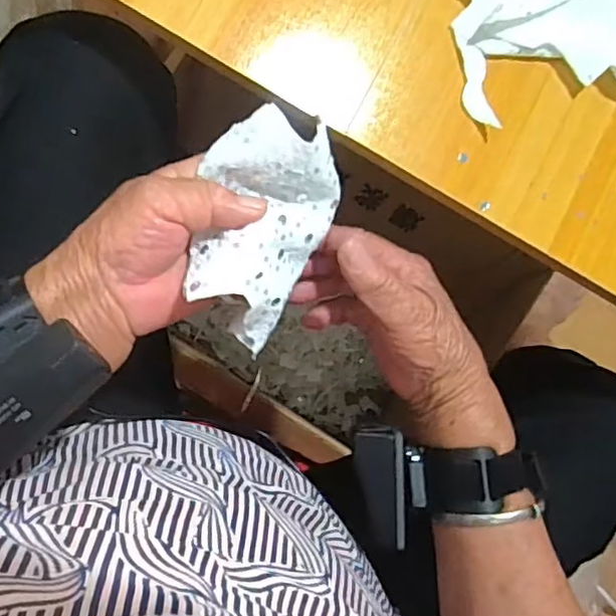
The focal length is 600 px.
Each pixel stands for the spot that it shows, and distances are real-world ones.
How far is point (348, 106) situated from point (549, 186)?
0.422 feet

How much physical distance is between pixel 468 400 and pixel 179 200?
19.6 centimetres

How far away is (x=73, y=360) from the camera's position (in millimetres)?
232

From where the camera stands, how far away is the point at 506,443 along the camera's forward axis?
353 millimetres

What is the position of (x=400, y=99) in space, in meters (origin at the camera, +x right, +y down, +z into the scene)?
(0.052, -0.119, 0.348)

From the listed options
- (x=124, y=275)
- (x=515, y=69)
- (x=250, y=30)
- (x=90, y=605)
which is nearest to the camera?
(x=90, y=605)

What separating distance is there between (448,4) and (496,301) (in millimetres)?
394

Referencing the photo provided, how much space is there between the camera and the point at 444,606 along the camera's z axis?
14.07 inches

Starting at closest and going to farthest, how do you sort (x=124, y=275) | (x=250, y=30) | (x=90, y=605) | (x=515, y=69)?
(x=90, y=605), (x=124, y=275), (x=250, y=30), (x=515, y=69)

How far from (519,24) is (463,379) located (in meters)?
0.204

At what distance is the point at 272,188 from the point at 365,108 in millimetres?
74

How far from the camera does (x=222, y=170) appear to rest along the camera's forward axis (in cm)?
30.1

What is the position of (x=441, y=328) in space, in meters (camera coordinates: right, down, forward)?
(0.074, 0.011, 0.346)

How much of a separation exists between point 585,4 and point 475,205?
13.0 centimetres

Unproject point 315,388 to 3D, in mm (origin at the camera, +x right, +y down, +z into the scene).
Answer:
(7, 102, 770)

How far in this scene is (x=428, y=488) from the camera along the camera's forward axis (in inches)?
14.23

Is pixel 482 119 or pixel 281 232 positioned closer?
pixel 281 232

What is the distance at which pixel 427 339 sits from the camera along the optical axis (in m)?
0.346

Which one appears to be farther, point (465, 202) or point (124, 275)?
point (465, 202)

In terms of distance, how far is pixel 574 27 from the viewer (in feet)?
1.170

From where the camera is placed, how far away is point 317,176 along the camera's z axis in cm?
30.8

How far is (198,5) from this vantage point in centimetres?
31.9

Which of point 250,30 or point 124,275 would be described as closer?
point 124,275
